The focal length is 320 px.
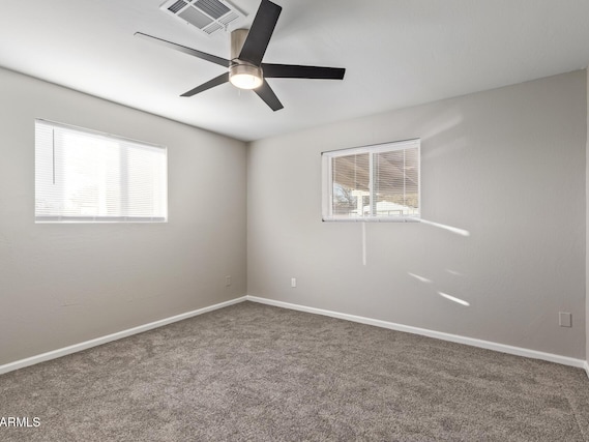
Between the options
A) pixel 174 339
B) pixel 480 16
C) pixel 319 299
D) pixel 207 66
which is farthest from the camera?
pixel 319 299

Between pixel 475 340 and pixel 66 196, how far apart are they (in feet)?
13.2

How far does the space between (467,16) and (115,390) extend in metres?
3.35

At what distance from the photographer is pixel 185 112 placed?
3.57 meters

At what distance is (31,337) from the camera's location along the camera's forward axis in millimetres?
2709

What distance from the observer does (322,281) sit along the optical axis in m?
4.09

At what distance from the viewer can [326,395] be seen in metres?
2.18

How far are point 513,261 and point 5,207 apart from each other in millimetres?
4268

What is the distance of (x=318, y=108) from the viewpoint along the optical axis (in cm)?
345

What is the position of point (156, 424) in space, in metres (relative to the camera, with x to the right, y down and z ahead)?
(-0.80, 1.19, 1.89)

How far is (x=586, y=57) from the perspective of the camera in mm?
2354

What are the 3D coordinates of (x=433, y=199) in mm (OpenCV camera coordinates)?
(1413, -221, 3267)

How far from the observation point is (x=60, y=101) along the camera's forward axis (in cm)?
289

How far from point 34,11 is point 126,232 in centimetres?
202

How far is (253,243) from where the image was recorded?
478 centimetres

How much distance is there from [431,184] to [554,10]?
5.44ft

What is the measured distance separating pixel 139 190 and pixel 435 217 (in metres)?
3.17

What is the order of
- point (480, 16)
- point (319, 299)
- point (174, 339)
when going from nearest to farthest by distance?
point (480, 16)
point (174, 339)
point (319, 299)

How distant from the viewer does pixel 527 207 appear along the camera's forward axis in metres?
2.77

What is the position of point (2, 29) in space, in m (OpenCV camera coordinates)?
(-1.85, -1.22, 2.07)

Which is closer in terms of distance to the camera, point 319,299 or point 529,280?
point 529,280

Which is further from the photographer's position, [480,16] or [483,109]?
[483,109]
